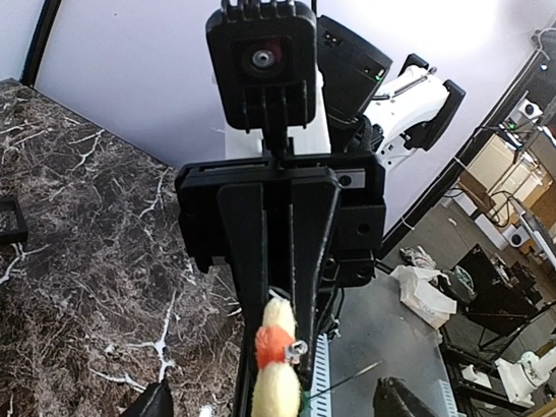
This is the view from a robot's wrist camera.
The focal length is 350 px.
Which of these two is further from the camera: point (x=499, y=324), point (x=354, y=231)?
Answer: I think point (x=499, y=324).
How far is point (x=210, y=413) located from point (x=86, y=245)?
Answer: 29 cm
If I drew a straight line from point (x=446, y=312) to point (x=354, y=231), how long would it be?
Answer: About 78 cm, straight-line.
